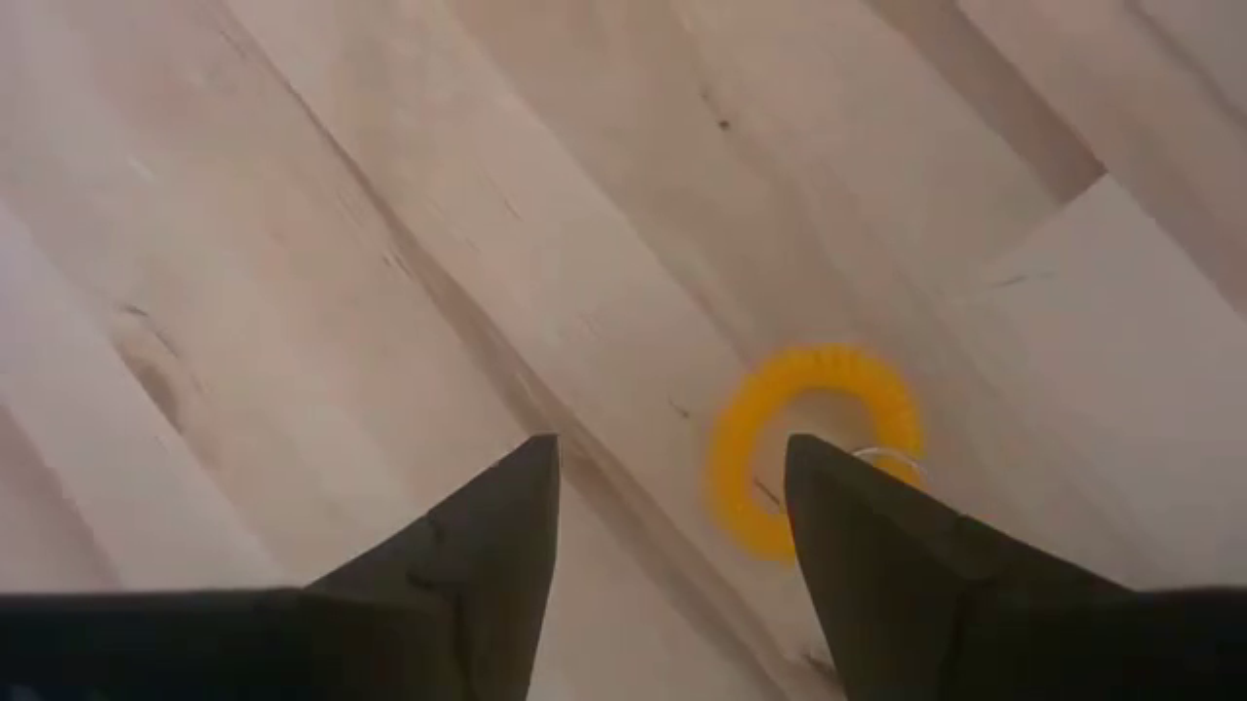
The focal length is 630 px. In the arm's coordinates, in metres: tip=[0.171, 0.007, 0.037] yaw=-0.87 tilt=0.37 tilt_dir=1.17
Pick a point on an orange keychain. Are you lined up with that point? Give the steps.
Orange keychain: at (735, 446)
Where the gripper would land: (697, 417)
Offset right in the picture ≈ 0.010 m
Offset up in the picture ≈ -0.007 m
Picture right, in the arm's axes = (cos(yaw), sin(yaw)) = (cos(-0.87), sin(-0.87)) = (0.645, -0.764)
Picture up, in the arm's axes = (-sin(yaw), cos(yaw)) = (0.764, 0.645)
Move = offset right × picture right + offset up × picture up = 0.010 × (0.645, -0.764) + (-0.007) × (0.764, 0.645) = (0.001, -0.012) m
New position = tip + move = (0.171, 0.007) + (0.001, -0.012) = (0.172, -0.005) m
Distance to move = √(0.001² + (-0.012)²) = 0.012 m
Lined up (within 0.02 m)? 0.012 < 0.02, so yes
